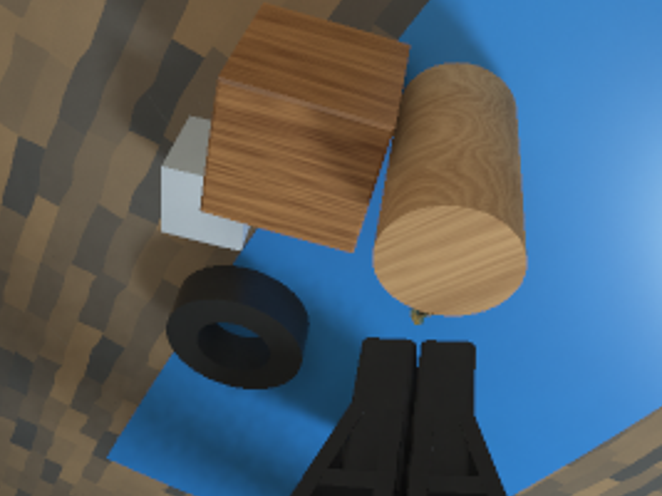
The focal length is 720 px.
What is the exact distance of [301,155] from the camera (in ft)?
0.62

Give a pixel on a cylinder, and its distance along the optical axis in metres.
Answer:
[452,194], 0.169 metres

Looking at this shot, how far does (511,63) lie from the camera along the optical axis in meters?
0.21

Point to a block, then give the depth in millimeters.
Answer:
(187, 192), 233 millimeters

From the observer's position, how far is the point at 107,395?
0.39 metres

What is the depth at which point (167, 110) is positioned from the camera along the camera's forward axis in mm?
248

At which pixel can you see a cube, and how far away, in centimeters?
(303, 127), 18.4 centimeters

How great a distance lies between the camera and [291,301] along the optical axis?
297 millimetres

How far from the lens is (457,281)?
18.3 cm
